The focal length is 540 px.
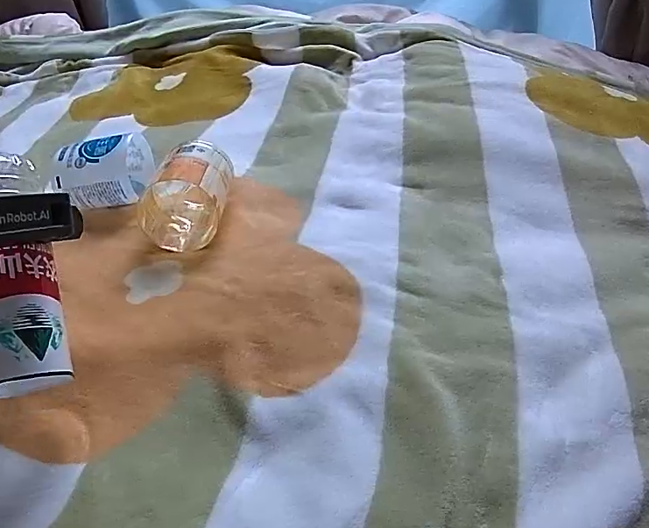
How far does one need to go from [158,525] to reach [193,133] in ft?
1.407

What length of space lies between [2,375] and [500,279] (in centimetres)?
30.2

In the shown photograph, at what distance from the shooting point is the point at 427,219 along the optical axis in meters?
0.410

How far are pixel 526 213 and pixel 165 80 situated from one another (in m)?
0.494

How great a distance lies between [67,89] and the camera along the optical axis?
0.707m

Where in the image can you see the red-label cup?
[9,317]

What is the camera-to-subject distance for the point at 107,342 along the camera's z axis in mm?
301

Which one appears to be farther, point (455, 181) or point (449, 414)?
point (455, 181)

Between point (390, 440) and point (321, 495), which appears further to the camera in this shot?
point (390, 440)

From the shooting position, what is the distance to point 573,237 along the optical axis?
394 mm

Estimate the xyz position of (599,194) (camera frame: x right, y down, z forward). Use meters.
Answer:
(0.243, -0.072, 0.426)

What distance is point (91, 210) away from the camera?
1.441ft

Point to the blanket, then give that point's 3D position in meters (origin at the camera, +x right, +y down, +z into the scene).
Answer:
[438,317], at (0.068, 0.029, 0.316)

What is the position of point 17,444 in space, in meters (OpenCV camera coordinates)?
(-0.163, 0.094, 0.242)

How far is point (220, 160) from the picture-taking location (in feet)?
1.346

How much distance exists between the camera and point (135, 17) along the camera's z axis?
1.200 meters

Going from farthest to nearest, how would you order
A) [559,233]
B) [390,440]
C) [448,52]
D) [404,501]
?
[448,52]
[559,233]
[390,440]
[404,501]

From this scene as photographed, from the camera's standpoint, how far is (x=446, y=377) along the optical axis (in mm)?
272

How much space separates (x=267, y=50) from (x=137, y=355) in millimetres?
524
